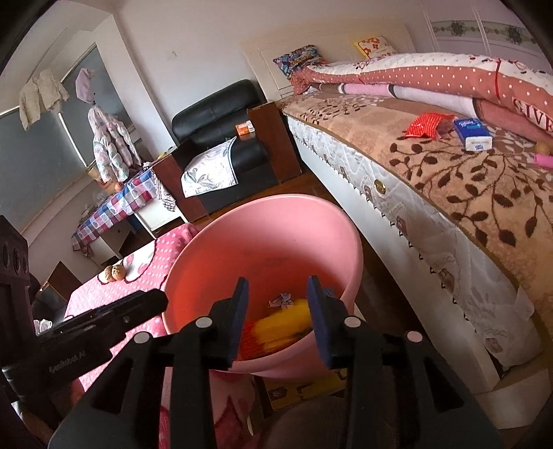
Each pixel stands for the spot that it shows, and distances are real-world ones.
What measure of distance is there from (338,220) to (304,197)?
0.059m

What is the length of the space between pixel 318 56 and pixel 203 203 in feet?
4.991

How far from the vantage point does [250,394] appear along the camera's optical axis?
0.268m

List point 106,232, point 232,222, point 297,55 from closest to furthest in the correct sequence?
point 232,222
point 297,55
point 106,232

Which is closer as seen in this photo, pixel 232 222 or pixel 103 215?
pixel 232 222

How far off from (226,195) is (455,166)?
1.340 metres

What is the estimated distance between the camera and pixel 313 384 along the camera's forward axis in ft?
0.915

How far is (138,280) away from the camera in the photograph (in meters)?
0.328

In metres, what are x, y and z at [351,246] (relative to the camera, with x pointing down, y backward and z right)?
(0.017, -0.186, 0.067)

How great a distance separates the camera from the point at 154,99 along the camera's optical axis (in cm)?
148.9

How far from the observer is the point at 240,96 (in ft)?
4.928

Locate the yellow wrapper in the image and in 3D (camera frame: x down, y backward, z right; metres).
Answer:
(287, 319), at (0.129, -0.277, 0.014)

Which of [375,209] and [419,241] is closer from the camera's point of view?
[419,241]

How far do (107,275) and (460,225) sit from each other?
2.065 feet

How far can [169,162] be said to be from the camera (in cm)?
122.4

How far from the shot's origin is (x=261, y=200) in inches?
11.44

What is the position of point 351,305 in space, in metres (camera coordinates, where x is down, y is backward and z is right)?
(0.058, -0.143, 0.055)

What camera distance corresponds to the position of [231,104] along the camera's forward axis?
152.0 cm
